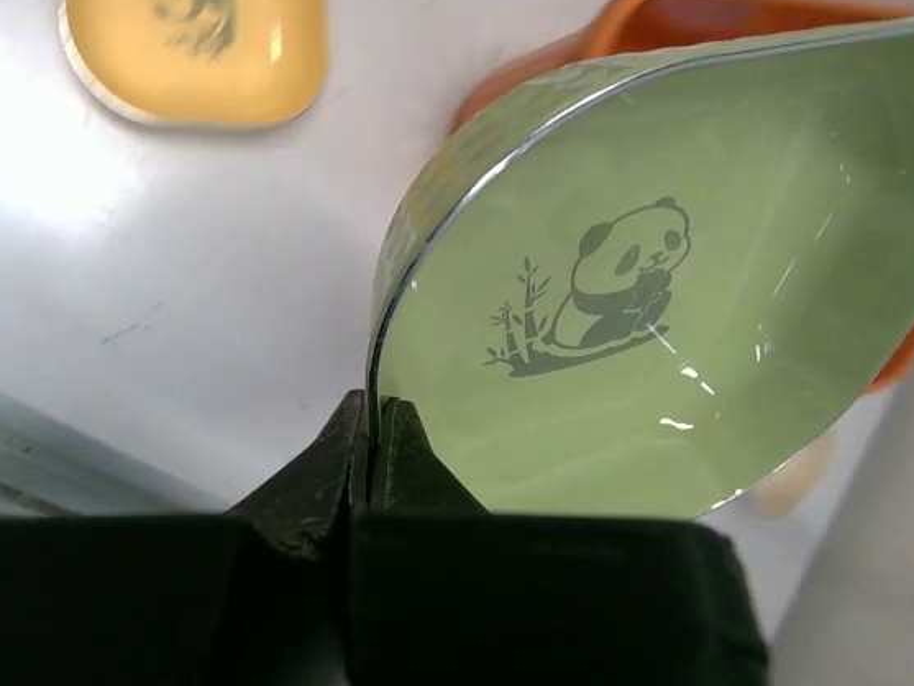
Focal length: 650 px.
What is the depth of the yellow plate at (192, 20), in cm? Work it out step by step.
Real size ~ 14.9 cm
Edge pixels: (59, 32), (325, 32)
Size in the image = 325 - 59 = 266 px
Depth = focal length * real size / size in the image = 650 * 14.9 / 266 = 36.4 cm
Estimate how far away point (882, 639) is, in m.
0.751
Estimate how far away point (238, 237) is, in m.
0.408
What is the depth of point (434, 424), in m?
0.172
